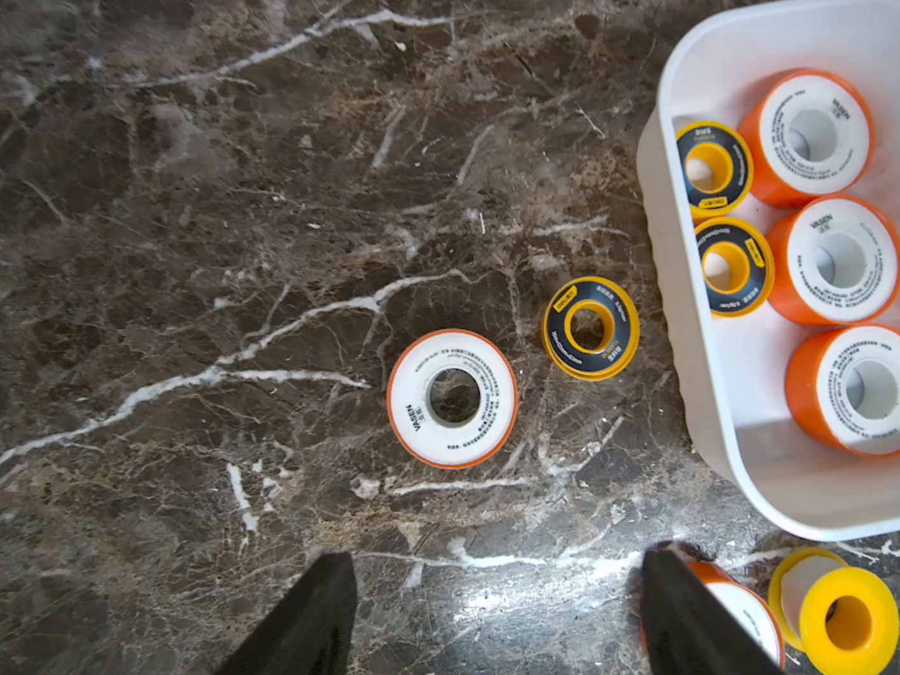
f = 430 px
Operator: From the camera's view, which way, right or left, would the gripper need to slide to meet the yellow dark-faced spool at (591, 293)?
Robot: right
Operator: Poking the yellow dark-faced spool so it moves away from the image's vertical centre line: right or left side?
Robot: left
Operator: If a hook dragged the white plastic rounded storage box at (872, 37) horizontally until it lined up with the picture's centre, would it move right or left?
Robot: left
